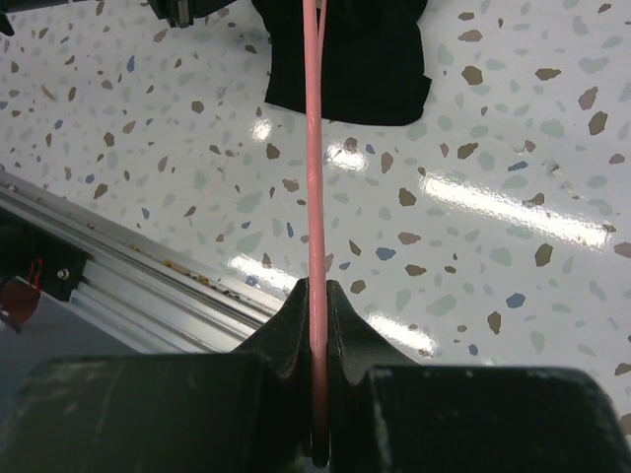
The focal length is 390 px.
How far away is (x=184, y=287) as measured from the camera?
17.50 inches

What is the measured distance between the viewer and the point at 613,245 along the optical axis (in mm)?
317

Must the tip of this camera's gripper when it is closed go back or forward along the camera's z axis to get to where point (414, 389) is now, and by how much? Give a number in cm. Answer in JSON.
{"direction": "back", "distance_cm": 11.7}

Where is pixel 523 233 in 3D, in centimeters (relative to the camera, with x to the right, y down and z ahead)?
(17.5, -0.8, 33.9)

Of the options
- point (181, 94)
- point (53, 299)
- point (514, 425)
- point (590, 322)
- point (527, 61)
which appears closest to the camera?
point (514, 425)

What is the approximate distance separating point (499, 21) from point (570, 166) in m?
0.149

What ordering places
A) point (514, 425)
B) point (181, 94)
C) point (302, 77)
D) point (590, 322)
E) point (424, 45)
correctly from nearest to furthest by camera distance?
point (514, 425) < point (590, 322) < point (424, 45) < point (302, 77) < point (181, 94)

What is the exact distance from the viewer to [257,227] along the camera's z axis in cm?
42.0

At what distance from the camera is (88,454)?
1.14 inches

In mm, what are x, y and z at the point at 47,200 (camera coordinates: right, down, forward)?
(-376, -57, 524)

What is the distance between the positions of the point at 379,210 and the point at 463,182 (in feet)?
0.269

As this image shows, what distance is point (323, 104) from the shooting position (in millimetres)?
395

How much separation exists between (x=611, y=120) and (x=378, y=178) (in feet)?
0.662

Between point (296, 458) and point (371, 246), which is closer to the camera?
point (296, 458)

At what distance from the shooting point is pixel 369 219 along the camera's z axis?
382 millimetres

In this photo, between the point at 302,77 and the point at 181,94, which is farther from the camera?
the point at 181,94

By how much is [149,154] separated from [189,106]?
7.7cm

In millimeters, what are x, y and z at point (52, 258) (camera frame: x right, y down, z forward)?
(-352, 21, 499)

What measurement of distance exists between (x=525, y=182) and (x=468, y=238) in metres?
0.068

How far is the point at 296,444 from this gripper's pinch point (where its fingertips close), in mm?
87

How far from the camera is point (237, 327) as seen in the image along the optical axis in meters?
0.420

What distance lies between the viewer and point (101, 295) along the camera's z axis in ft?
1.574

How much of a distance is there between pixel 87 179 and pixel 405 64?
0.420m

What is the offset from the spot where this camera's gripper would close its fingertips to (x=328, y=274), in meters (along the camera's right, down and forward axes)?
(0.007, 0.014, 0.242)

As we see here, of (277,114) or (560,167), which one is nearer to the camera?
(560,167)

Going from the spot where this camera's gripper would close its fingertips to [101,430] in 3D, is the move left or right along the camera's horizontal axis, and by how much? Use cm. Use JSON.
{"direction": "left", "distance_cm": 1.6}

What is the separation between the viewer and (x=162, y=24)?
478 millimetres
